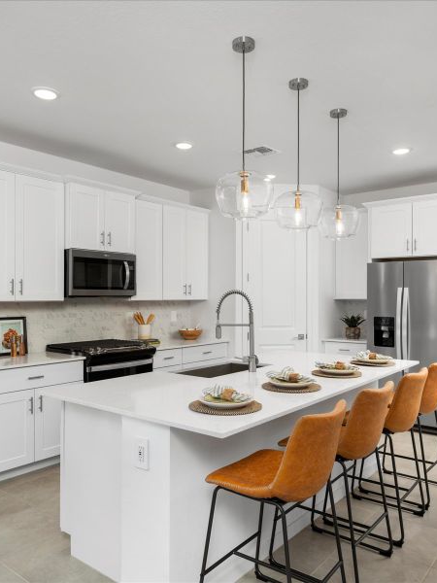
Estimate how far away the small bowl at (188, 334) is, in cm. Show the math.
Endpoints: (178, 332), (202, 331)
True size ≈ 27.7 cm
Apparent size = √((202 − 178)² + (332 − 331)²) = 24 px
Focal length ≈ 470 px
Distance = focal length × true size / apparent size = 470 × 27.7 / 24 = 542.5 cm
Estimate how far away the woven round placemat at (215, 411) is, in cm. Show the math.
Endpoints: (188, 408), (262, 408)
True size ≈ 31.3 cm
Apparent size = 262 − 188 = 74 px
Distance = focal length × true size / apparent size = 470 × 31.3 / 74 = 198.8 cm
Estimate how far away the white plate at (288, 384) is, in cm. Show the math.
Endpoints: (267, 382), (314, 384)
True size ≈ 24.6 cm
Apparent size = √((314 − 267)² + (384 − 382)²) = 47 px
Distance = focal length × true size / apparent size = 470 × 24.6 / 47 = 246.0 cm
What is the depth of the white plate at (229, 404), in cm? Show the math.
Endpoints: (197, 402), (254, 402)
True size ≈ 23.6 cm
Apparent size = 254 − 197 = 57 px
Distance = focal length × true size / apparent size = 470 × 23.6 / 57 = 194.6 cm
